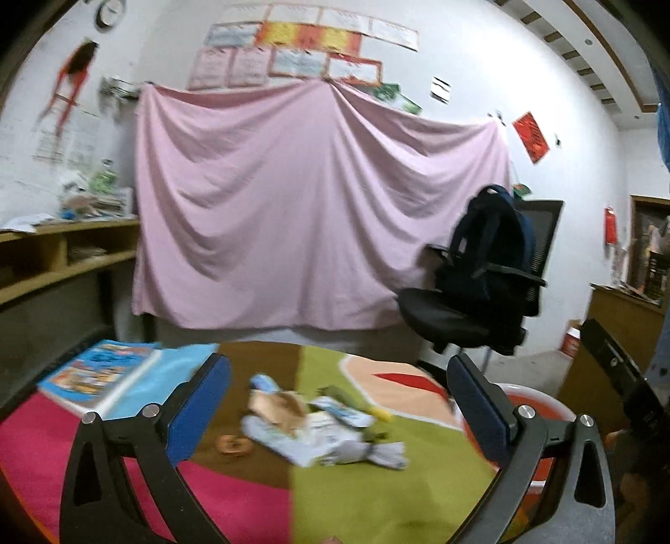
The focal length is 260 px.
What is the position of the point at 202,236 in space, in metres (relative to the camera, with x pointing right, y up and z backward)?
(-0.552, 0.188, -0.944)

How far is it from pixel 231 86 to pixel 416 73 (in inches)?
37.22

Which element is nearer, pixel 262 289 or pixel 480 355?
pixel 262 289

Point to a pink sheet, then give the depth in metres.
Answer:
[293,209], 1.043 metres

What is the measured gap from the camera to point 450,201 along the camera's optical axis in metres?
1.15

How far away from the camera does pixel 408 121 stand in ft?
3.31

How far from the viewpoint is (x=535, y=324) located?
58.80 inches

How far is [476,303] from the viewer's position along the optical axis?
74.3cm

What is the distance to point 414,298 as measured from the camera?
95.7cm

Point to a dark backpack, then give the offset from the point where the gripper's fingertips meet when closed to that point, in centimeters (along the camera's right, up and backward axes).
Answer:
(494, 237), offset (49.7, 17.6, -56.1)

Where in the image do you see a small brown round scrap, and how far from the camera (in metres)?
(233, 445), 0.200 metres

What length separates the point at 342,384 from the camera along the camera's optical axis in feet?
1.11

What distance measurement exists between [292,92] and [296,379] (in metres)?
1.15

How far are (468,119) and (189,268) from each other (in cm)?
161.5

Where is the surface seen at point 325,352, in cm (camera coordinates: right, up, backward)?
(-2.0, -12.1, -42.9)

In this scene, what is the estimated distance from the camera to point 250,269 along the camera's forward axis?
3.435 feet

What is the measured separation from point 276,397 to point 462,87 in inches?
66.01

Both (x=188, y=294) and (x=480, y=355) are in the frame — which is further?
(x=480, y=355)

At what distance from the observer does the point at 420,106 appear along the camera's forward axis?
1032 mm

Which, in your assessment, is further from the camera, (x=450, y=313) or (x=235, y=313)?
(x=235, y=313)

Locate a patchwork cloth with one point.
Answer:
[251, 502]
